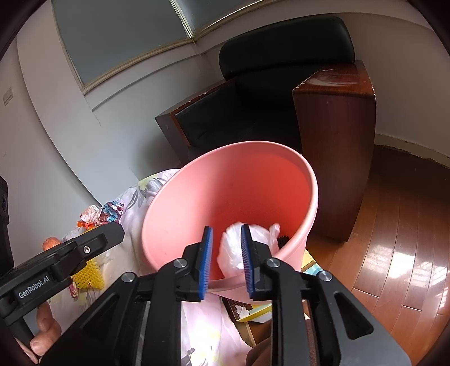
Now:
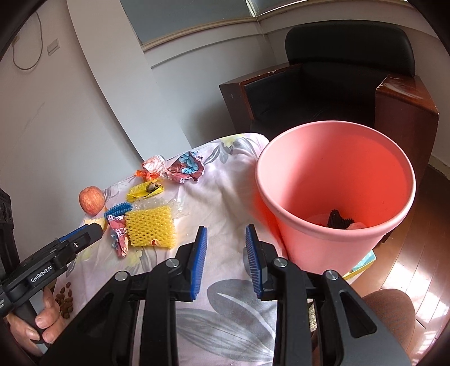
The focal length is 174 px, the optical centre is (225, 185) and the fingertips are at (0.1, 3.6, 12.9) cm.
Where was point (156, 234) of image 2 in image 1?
[90, 278]
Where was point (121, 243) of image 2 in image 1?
[71, 286]
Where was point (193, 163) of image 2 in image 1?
[113, 212]
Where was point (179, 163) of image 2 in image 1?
[104, 213]
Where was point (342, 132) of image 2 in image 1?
[244, 153]
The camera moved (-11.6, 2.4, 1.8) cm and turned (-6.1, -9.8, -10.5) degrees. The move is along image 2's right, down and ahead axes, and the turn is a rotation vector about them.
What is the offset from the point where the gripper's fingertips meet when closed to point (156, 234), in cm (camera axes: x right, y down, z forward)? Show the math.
Match in image 1: (90, 278)
Lens distortion: too large to triangulate
Depth by eye: about 22.5 cm
Right of the camera: about -9.8 cm
Down from the camera: about 6.9 cm
Offset = (right, down, depth) - fingertips = (-9.8, 6.9, 22.5) - (0.1, 3.6, 12.9) = (-9.9, 3.3, 9.6) cm
Between the fingers? no
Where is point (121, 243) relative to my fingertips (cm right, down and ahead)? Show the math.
Match in image 1: (71, 286)
Lens distortion: too large to triangulate
Depth by eye: about 22.5 cm
Right of the camera: about -16.2 cm
Down from the camera: about 9.0 cm
Offset = (right, down, depth) - fingertips = (-16.2, 9.0, 22.5) - (0.1, 3.6, 12.9) = (-16.3, 5.4, 9.6) cm
Between the fingers? no
